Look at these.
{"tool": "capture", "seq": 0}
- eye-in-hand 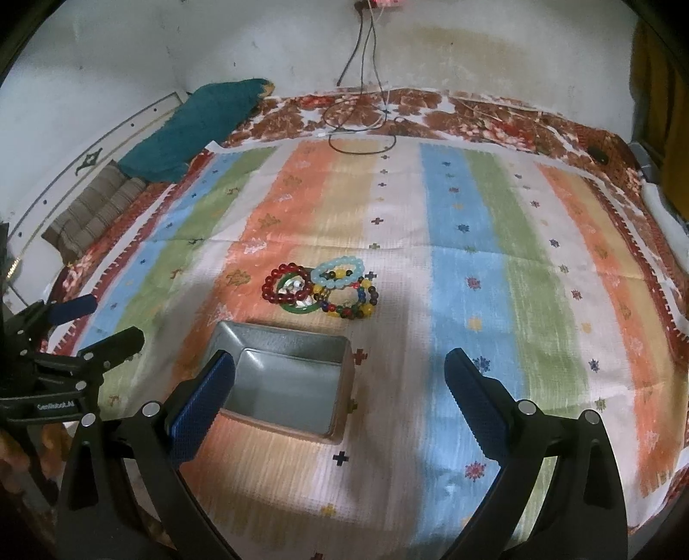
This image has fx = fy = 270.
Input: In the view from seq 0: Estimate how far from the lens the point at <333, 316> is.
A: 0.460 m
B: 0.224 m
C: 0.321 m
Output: C
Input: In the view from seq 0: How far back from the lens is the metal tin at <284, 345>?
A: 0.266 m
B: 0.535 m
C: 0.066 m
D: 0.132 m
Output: A
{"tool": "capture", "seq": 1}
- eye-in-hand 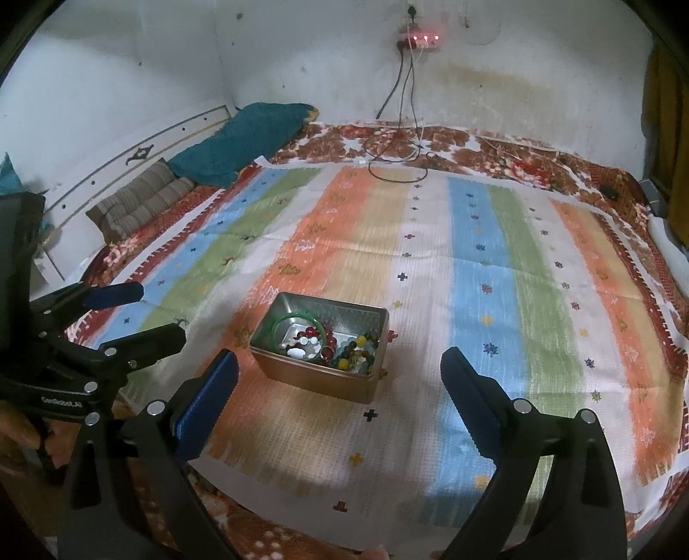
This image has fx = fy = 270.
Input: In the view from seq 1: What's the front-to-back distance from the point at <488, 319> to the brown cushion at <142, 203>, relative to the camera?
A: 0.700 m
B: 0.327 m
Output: B
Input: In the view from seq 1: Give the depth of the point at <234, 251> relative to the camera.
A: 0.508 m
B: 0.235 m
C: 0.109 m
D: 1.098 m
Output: A
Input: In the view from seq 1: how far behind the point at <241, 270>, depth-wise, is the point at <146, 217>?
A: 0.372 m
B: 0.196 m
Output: B
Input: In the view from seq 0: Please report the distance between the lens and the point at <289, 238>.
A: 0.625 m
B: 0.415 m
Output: B
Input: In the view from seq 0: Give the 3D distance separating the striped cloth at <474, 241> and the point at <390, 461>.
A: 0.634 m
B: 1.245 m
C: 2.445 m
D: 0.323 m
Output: D
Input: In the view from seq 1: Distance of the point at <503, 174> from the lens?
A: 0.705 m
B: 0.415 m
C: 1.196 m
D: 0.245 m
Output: A
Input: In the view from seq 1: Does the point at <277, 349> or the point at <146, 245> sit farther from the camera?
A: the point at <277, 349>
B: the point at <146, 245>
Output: B
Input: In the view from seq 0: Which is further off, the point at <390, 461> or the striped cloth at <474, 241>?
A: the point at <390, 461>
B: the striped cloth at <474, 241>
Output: B
